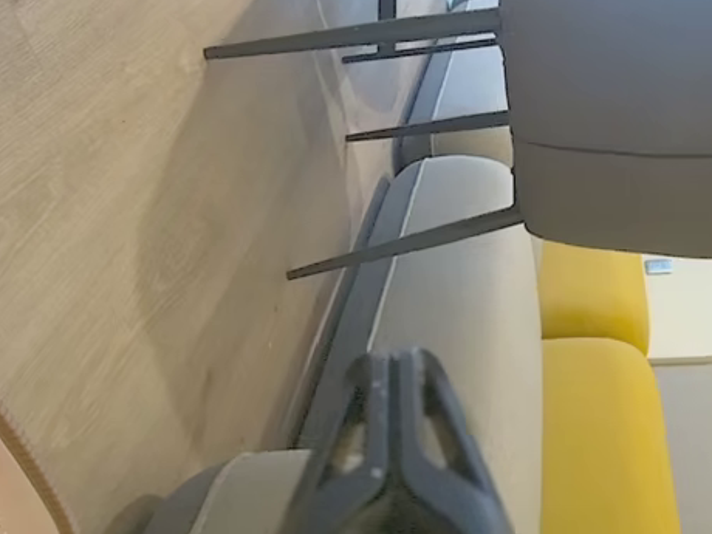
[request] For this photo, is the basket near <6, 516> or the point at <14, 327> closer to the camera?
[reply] The basket near <6, 516>
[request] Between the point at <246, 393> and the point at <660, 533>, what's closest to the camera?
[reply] The point at <246, 393>
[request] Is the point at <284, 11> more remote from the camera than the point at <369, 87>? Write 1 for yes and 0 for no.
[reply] 0
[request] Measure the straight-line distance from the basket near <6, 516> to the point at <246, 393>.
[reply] 61 cm
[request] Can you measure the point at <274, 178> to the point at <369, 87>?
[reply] 62 cm
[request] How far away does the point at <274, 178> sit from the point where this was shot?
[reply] 127 cm
